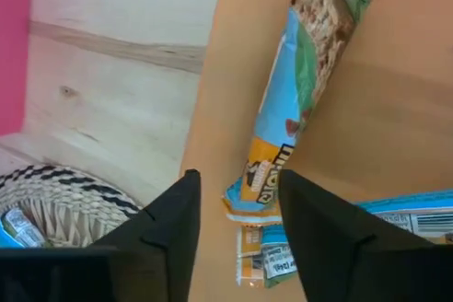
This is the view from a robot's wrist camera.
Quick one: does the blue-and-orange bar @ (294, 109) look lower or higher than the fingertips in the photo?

higher

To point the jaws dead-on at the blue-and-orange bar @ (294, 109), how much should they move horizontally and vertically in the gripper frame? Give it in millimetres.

right 22 millimetres / up 21 millimetres

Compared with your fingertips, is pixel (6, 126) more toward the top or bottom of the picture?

top

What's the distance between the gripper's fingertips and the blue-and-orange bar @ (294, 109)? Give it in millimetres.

41 millimetres

